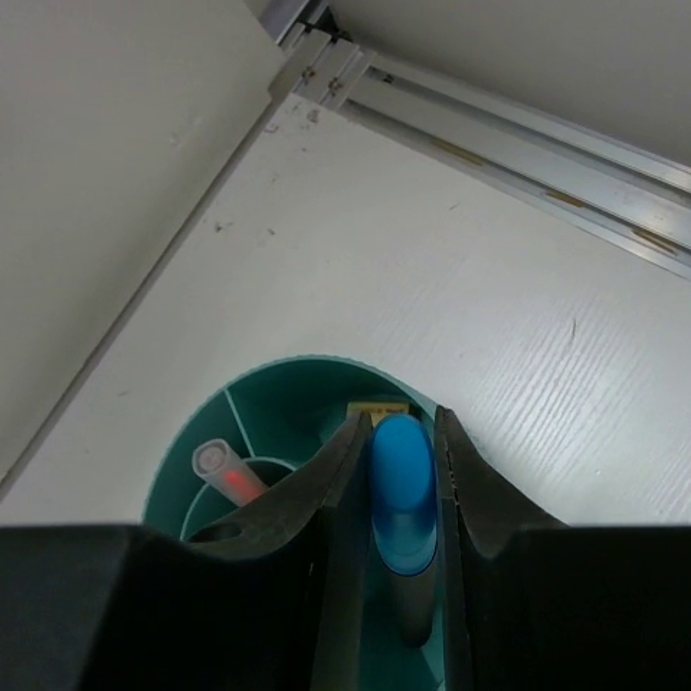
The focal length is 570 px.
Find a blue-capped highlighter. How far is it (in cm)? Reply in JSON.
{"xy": [400, 490], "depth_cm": 11.7}
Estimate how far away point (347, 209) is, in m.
0.36
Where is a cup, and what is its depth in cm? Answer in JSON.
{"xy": [251, 419], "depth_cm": 24.6}
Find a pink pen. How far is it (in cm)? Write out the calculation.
Position in the image: (228, 472)
Edges: (212, 487), (242, 459)
Apparent size = sqrt((242 - 212)^2 + (487 - 459)^2) = 41 px
Actual size: about 1.3 cm
Depth = focal length * actual size / apparent size = 570 * 1.3 / 41 = 18.1 cm
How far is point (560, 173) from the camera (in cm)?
34.0
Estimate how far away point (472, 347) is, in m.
0.31
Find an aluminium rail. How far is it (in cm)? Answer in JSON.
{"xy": [611, 189], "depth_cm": 32.6}
